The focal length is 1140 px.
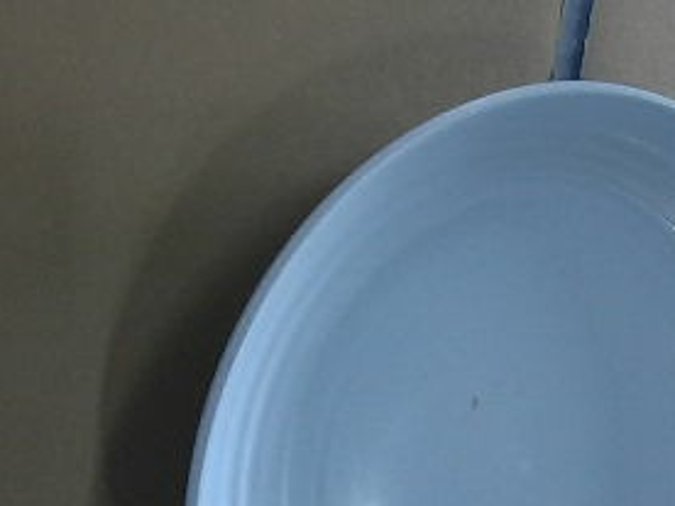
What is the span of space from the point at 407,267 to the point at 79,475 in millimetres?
88

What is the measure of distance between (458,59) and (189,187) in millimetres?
77

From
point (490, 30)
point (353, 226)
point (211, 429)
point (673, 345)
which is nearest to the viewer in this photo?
point (211, 429)

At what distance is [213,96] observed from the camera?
0.26 m

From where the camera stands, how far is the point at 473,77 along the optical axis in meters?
0.29

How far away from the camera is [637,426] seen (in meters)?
0.31

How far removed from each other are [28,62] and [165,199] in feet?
0.13

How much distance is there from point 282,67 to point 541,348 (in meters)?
0.10

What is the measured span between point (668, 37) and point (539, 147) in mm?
65

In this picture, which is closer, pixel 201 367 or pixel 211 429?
pixel 211 429

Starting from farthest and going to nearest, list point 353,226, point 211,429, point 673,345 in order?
point 673,345
point 353,226
point 211,429

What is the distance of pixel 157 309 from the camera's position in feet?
0.84

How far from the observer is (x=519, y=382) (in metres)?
0.29

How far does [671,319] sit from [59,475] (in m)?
0.17

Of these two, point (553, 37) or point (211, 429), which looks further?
point (553, 37)

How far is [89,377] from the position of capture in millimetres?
252

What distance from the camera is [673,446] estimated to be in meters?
0.32

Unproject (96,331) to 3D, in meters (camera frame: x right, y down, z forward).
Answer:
(-0.052, 0.017, 0.252)

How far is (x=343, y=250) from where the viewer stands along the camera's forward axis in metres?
0.26

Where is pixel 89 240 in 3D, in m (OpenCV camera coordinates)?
(-0.053, -0.003, 0.249)

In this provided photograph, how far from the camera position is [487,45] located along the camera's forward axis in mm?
287

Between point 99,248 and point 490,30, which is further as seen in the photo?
point 490,30

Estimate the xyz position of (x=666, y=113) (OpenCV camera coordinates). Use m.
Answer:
(0.083, -0.035, 0.282)
